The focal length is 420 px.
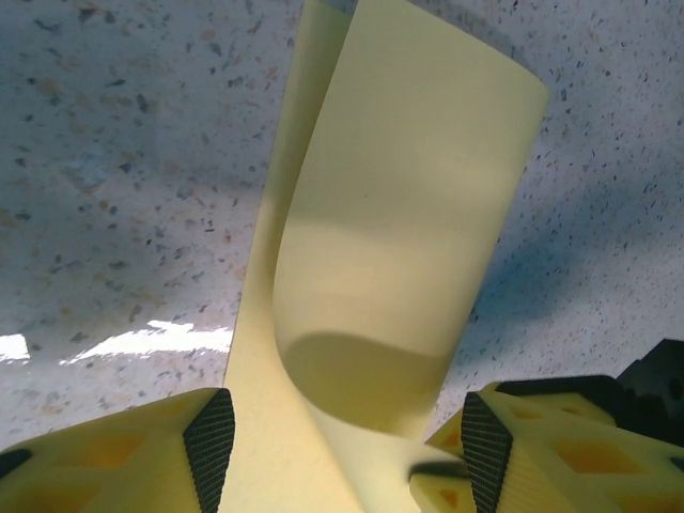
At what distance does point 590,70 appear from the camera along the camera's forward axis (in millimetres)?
166

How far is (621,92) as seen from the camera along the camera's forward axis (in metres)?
0.182

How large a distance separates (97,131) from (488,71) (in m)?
0.116

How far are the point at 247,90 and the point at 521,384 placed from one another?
12.6cm

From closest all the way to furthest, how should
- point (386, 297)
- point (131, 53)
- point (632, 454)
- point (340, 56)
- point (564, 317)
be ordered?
point (632, 454)
point (131, 53)
point (340, 56)
point (386, 297)
point (564, 317)

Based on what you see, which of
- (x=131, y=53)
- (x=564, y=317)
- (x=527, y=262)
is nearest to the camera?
(x=131, y=53)

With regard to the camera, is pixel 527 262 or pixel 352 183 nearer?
pixel 352 183

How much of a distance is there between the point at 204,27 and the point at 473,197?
105 millimetres

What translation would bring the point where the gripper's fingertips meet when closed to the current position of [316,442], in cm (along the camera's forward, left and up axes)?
(6.5, 1.1, -3.7)

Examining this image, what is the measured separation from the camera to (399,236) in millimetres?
150

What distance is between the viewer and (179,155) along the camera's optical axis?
0.330 ft

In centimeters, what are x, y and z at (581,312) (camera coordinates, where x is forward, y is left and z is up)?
(23.0, -13.4, -3.2)

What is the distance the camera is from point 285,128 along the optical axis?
0.366 ft

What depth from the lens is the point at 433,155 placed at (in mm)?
140

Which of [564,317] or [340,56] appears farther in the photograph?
[564,317]

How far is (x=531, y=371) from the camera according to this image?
22.3cm

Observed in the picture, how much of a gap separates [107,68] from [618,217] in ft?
0.767

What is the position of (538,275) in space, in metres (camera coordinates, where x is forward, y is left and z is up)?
(0.195, -0.092, -0.009)

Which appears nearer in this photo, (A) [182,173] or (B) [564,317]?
(A) [182,173]

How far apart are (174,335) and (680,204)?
0.946 feet

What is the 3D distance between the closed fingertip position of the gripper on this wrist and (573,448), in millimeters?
45

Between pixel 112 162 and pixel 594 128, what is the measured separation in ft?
0.616

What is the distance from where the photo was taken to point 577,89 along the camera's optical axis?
166 mm

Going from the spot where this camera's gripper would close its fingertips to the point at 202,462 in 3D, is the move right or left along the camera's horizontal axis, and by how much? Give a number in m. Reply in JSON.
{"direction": "left", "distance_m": 0.027}

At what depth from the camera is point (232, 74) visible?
101mm

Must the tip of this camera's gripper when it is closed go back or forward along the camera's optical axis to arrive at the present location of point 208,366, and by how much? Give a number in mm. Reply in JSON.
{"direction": "forward", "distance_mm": 30}

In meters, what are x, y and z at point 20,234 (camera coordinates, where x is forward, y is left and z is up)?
(0.090, 0.070, 0.005)
